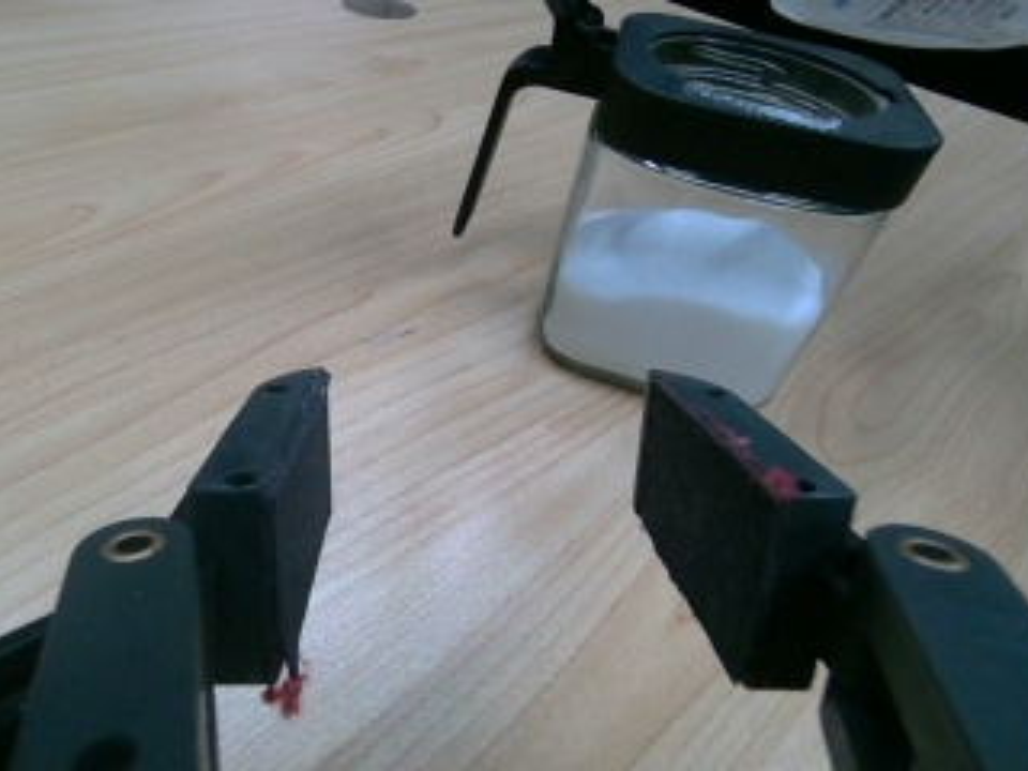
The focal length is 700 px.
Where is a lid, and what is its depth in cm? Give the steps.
Pixel: (769, 114)
Opposite edges: (607, 81), (937, 150)
Size in pixels = sqrt((937 - 607)^2 + (150 - 81)^2) = 337 px
Physical size ≈ 7.0 cm
Depth = focal length * physical size / size in pixels = 700 * 7.0 / 337 = 14.5 cm
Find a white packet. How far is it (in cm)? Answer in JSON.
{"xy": [936, 30], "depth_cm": 18.4}
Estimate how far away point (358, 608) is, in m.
0.143
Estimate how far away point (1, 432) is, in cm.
16.5
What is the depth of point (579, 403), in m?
0.196
